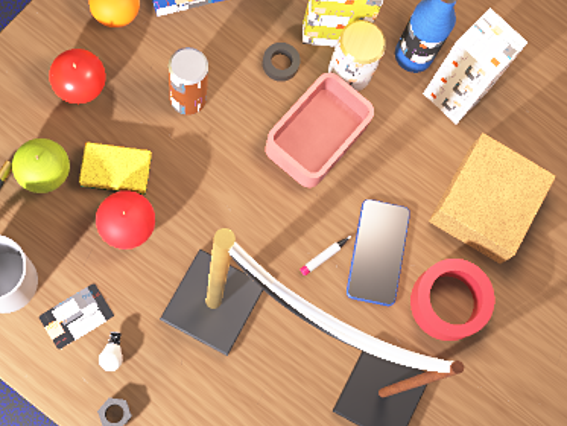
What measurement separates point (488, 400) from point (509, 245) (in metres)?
0.221

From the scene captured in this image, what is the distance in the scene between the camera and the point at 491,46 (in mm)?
1343

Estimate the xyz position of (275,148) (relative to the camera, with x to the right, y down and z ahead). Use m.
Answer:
(-0.010, -0.091, 1.441)

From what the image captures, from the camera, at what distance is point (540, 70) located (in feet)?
5.129

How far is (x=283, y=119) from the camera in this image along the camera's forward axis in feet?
4.762

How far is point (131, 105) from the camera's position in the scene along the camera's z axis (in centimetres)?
149.1

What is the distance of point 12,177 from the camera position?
4.761 feet

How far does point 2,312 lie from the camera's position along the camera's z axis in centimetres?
140.4

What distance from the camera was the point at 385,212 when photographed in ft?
4.855

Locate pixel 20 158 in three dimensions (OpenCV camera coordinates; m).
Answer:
(-0.351, -0.073, 1.393)

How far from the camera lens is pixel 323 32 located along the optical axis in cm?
149.3

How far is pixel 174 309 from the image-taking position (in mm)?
1414

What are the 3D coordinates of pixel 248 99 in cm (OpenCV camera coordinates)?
(-5.1, -16.6, 150.9)
